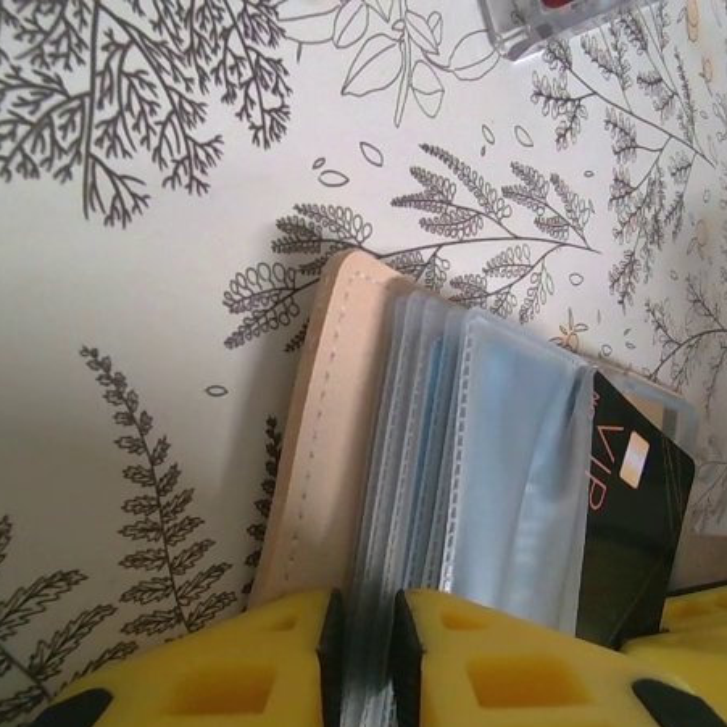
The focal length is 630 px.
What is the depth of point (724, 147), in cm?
22.2
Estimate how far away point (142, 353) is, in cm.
8.0
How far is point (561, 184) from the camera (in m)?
0.148
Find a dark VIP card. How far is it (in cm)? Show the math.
Pixel: (640, 474)
Edge pixels: (629, 637), (644, 418)
Span in pixels = sqrt((644 - 629)**2 + (637 - 418)**2) = 220 px
Real span ~ 5.0 cm
Distance from the camera = focal length * real span / span in pixels = 630 * 5.0 / 220 = 14.3 cm
